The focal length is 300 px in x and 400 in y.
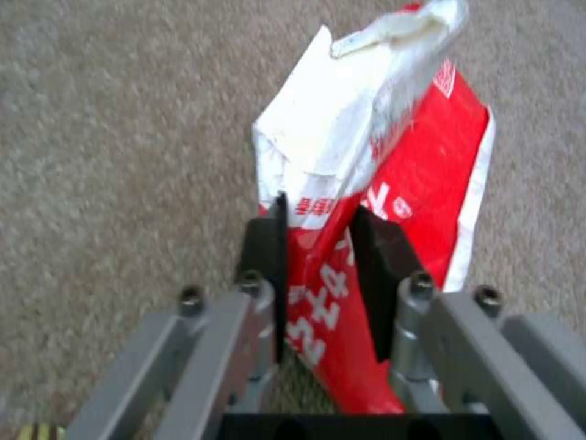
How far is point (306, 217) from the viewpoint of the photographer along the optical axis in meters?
0.116

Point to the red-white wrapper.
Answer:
[391,184]

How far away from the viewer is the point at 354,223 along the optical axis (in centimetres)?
12.4

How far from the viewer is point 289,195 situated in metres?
0.120
